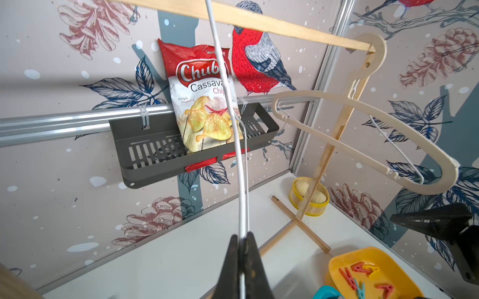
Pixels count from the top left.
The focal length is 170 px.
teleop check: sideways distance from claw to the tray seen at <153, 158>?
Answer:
18 cm left.
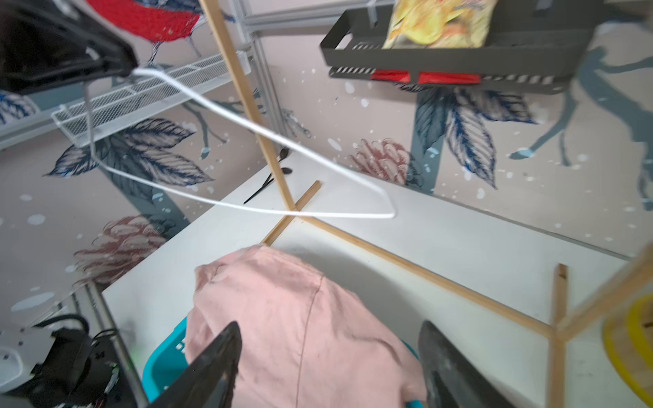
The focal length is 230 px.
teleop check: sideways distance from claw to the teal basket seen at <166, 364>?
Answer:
26 cm left.
